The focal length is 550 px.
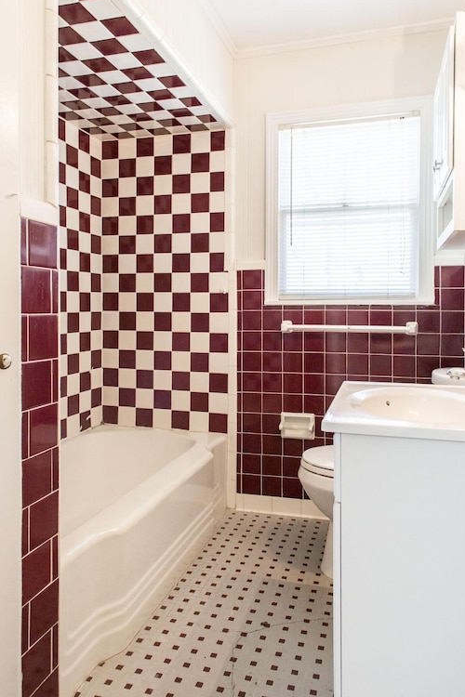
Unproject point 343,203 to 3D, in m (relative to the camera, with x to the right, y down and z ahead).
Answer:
(0.57, -0.75, 2.79)

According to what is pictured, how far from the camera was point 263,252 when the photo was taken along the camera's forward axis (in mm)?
2911

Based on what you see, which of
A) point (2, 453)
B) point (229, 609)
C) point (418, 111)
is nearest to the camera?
point (2, 453)

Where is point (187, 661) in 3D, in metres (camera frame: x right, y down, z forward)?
(-0.14, 0.97, 1.74)

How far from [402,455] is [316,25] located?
89.4 inches

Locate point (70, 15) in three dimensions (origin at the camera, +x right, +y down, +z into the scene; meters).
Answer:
(-0.55, -1.12, 1.78)

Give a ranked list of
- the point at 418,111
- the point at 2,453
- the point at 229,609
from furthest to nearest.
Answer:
the point at 418,111
the point at 229,609
the point at 2,453

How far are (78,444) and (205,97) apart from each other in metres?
1.79

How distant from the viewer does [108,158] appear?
3032 mm

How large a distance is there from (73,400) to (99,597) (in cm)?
130

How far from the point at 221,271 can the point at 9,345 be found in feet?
5.93

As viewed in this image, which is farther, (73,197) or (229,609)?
(73,197)

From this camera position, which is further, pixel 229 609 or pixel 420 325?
pixel 420 325

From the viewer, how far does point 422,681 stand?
50.3 inches

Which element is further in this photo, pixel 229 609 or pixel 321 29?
pixel 321 29

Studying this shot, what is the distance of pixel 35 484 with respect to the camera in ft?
4.37

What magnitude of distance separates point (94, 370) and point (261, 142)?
5.09 ft

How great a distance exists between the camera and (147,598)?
1983mm

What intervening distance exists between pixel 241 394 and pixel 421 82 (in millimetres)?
1814

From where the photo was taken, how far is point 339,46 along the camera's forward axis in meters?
2.73

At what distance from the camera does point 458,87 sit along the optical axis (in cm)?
169

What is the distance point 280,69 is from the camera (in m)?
2.83

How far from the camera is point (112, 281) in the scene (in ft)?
10.1
